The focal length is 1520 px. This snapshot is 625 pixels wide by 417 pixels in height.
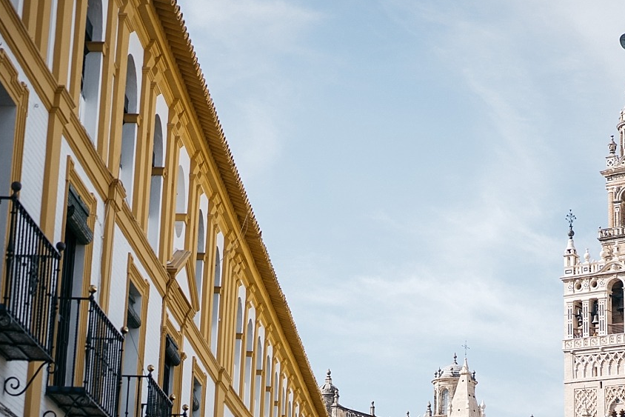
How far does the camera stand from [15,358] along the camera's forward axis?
12.8 meters

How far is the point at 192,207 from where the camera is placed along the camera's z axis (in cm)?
2199

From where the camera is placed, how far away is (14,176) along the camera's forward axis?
42.1 ft

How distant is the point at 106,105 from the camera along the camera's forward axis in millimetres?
16422

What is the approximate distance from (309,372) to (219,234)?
1345 cm

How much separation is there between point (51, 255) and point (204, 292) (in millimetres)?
10325

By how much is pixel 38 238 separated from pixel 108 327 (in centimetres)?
305

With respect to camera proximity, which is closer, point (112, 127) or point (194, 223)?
point (112, 127)

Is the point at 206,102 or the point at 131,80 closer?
the point at 131,80

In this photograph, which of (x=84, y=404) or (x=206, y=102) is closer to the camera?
(x=84, y=404)

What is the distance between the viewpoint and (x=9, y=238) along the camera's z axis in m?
12.2

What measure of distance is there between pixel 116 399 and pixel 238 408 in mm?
10136

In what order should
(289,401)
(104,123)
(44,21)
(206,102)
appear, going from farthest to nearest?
(289,401)
(206,102)
(104,123)
(44,21)

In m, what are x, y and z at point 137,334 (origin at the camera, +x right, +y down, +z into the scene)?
(-2.10, 1.51, 18.33)

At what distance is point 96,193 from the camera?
16.1m

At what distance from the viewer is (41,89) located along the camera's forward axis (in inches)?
541

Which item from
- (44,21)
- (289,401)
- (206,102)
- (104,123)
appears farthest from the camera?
(289,401)

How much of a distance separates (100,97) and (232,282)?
10.2 m

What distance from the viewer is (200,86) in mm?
20762

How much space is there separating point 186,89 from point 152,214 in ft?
6.91

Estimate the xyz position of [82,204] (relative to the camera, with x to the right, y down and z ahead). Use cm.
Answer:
(-230, -4, 1539)

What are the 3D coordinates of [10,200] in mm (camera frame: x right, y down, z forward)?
(-2410, -63, 12301)

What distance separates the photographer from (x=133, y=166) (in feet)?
59.5
